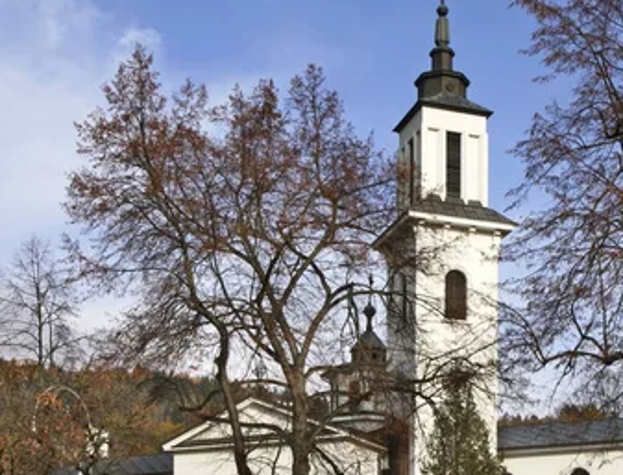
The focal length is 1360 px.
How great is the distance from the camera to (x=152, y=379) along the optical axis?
3476cm

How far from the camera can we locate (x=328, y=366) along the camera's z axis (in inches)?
1336

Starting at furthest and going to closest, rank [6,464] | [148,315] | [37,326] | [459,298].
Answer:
1. [459,298]
2. [37,326]
3. [148,315]
4. [6,464]

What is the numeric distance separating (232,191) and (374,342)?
30.5 meters

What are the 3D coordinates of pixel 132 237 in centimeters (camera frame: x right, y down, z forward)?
(-432, 1, 3325)

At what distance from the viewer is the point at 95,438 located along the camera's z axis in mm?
33312

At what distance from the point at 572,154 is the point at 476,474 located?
2272cm

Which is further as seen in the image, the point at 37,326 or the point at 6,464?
the point at 37,326

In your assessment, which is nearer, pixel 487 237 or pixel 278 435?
pixel 278 435

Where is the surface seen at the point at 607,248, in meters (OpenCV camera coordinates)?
(5.90, 0.21, 26.83)

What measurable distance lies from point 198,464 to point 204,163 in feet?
98.9

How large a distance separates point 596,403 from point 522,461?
112 feet

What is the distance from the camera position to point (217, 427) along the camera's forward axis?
60.9 m

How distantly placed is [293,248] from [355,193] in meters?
2.12

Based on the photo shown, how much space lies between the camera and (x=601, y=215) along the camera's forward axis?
2712cm

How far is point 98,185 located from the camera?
32951mm

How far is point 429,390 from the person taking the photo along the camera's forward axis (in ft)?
113

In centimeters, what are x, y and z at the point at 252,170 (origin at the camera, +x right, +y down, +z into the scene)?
(-140, -158, 3265)

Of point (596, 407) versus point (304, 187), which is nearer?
point (596, 407)

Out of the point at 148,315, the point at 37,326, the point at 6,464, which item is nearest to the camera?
the point at 6,464

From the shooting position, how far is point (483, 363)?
3417cm

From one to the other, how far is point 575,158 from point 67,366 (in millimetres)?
23309

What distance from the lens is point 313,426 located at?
114ft
